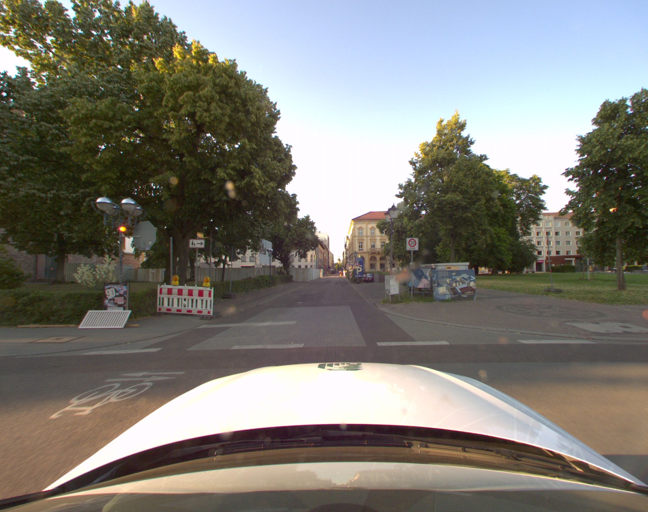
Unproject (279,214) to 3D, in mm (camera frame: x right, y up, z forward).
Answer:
(-2155, 1967, 13139)

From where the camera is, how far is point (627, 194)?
1159 centimetres

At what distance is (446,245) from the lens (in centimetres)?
2797

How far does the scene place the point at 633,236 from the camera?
1247 cm

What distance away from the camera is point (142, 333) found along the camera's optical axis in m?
7.41

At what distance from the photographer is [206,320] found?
939cm

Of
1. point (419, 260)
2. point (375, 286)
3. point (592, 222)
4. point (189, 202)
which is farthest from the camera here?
point (419, 260)

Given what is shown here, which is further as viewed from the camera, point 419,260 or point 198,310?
point 419,260

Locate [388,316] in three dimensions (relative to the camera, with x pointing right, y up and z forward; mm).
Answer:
(2192, -2036, 8968)

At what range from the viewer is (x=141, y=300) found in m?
9.51

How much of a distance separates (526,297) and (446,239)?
1637 centimetres

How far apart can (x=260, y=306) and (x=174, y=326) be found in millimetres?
5289

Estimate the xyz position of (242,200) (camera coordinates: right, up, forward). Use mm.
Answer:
(-3750, 2540, 12720)

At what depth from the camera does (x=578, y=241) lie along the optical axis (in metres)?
14.6

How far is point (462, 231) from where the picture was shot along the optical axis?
22.3 m

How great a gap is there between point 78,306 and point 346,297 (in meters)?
12.3

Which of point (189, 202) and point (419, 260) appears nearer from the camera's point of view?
point (189, 202)

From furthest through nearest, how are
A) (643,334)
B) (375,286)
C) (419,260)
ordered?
1. (419,260)
2. (375,286)
3. (643,334)

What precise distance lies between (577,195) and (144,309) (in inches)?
857

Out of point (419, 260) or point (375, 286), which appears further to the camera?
point (419, 260)

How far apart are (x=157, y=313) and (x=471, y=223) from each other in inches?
882

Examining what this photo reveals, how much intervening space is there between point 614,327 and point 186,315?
42.9 feet

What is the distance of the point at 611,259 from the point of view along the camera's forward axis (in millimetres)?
13453
